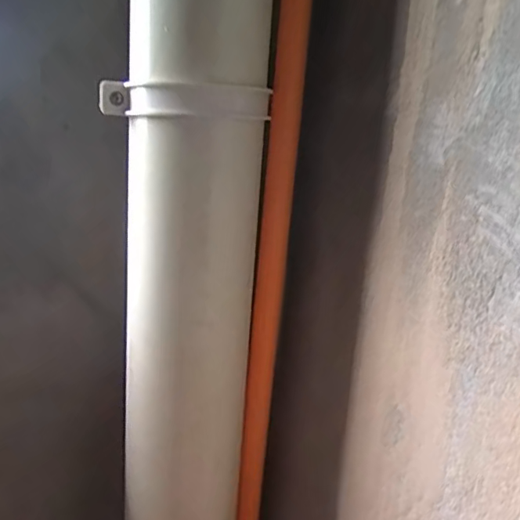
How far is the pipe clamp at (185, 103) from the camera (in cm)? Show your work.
Endpoints: (98, 97), (270, 103)
Real span ~ 14.3 cm
Span in pixels = sqrt((270 - 98)**2 + (103 - 97)**2) = 172 px
Focal length ~ 500 px
Distance from the camera = focal length * real span / span in pixels = 500 * 14.3 / 172 = 41.6 cm
